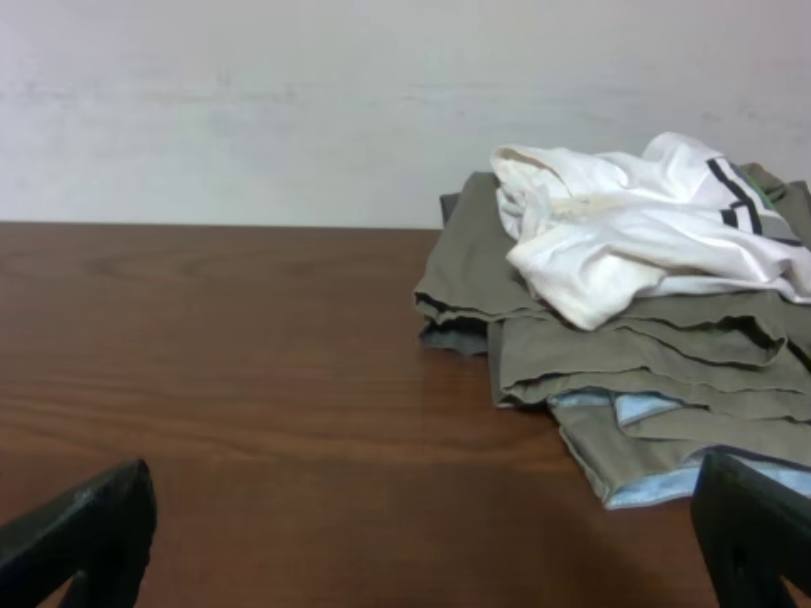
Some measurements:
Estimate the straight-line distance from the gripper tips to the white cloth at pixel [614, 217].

31.9 cm

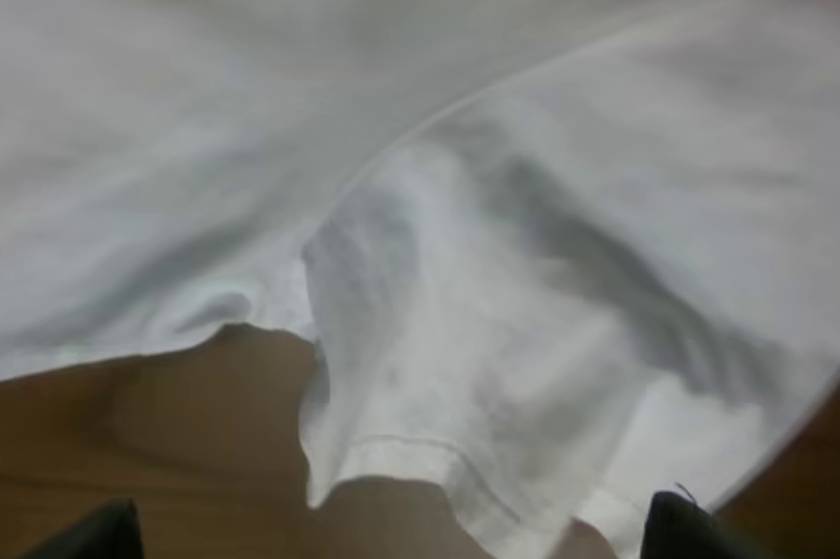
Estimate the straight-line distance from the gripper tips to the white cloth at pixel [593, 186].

10.9 cm

